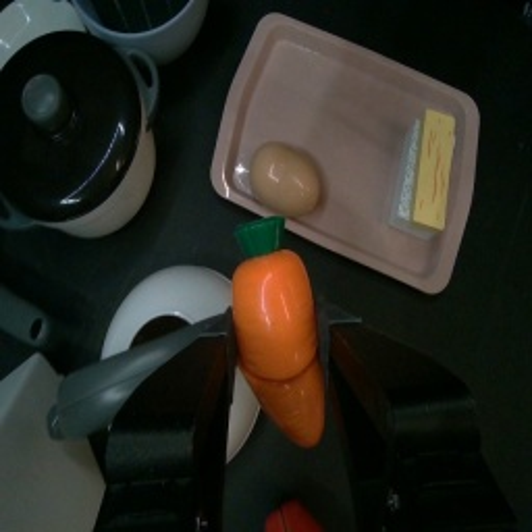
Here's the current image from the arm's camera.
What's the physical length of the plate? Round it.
23 centimetres.

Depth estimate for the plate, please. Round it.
31 centimetres.

